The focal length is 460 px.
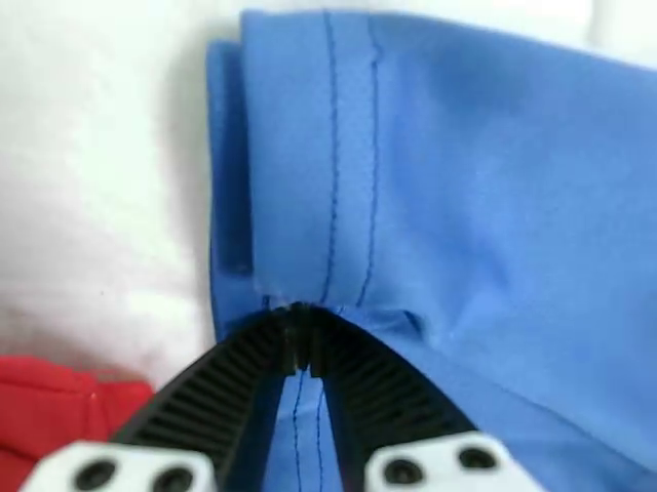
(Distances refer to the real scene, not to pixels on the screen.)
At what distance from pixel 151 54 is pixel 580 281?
13.2 cm

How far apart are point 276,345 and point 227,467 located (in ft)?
0.12

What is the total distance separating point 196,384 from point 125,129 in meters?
0.06

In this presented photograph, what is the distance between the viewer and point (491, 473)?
0.07 metres

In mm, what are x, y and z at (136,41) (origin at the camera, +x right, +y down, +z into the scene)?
(-41, -44, 99)

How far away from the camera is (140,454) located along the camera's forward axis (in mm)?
73

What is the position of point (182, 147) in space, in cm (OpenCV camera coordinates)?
(-3.5, -2.4, 11.1)

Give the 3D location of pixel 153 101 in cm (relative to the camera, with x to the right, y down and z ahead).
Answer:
(-4.0, -3.3, 10.5)

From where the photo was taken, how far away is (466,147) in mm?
119

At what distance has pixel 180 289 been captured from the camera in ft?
0.42

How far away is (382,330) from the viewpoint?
142 mm

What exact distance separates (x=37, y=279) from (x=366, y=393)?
92 millimetres

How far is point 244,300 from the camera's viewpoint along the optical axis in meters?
0.13

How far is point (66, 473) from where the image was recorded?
69 millimetres

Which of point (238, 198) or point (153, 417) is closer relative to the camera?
point (153, 417)

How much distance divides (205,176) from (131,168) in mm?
17

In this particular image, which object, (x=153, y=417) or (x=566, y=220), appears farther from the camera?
(x=566, y=220)

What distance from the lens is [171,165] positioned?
11.2 cm

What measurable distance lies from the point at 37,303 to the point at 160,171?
0.05 meters

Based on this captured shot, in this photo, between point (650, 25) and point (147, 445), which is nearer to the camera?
point (147, 445)

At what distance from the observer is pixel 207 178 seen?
0.378ft
